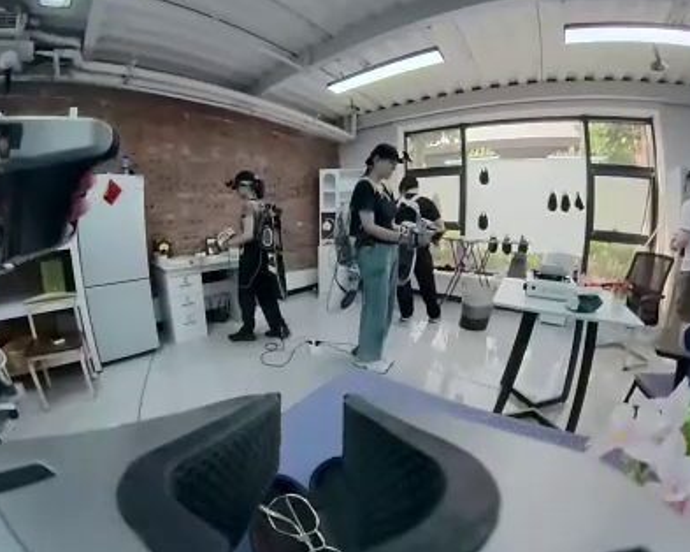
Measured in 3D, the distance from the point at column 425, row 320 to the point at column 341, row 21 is 321.8 centimeters.
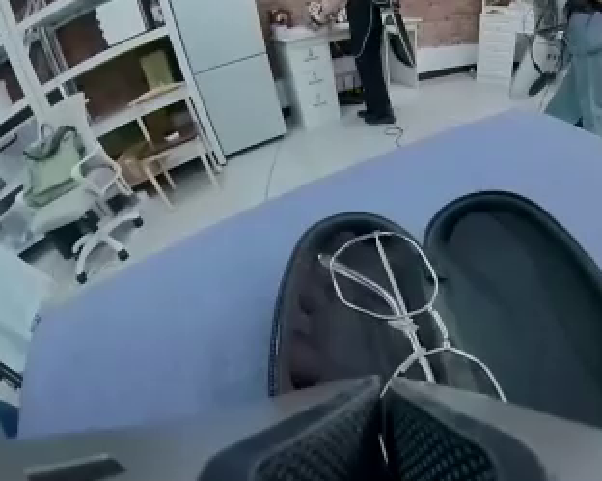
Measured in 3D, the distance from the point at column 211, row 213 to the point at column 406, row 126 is 162.3 centimeters.
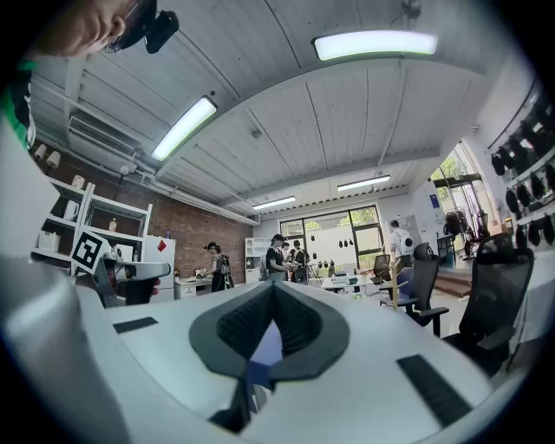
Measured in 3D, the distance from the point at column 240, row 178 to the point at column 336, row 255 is 387.3 centimeters.
